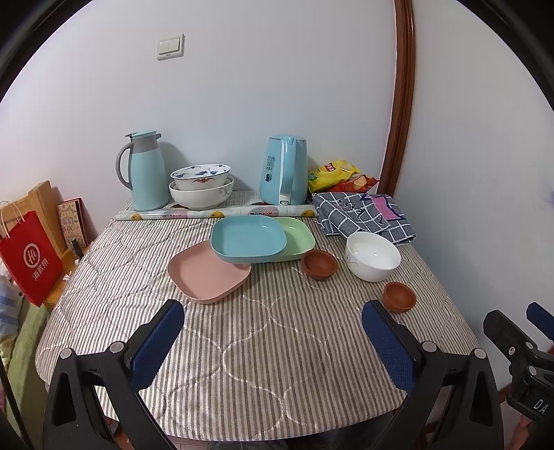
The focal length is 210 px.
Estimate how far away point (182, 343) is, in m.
0.271
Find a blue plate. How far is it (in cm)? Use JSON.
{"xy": [241, 239], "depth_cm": 43.4}
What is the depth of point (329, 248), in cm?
48.5
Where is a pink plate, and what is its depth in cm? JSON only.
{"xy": [203, 277], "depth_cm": 38.2}
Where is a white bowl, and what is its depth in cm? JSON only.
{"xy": [372, 257], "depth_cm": 43.1}
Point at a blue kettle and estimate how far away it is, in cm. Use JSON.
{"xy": [283, 183], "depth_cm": 52.5}
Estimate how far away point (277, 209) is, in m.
0.567
